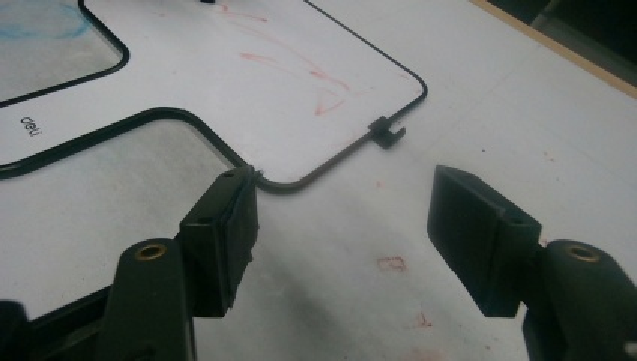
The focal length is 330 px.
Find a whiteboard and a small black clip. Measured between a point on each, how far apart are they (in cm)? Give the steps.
Whiteboard: pixel (248, 68), depth ≈ 20.8 cm
Small black clip: pixel (385, 139), depth ≈ 20.1 cm
Difference in the image plane ≈ 9.7 cm
Depth difference = 20.8 - 20.1 = 0.7 cm
Total distance = √(difference in the image plane² + depth difference²) = √(9.7² + 0.7²) = 9.7 cm
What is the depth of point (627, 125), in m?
0.289
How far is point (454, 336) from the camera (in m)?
0.140
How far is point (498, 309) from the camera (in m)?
0.078
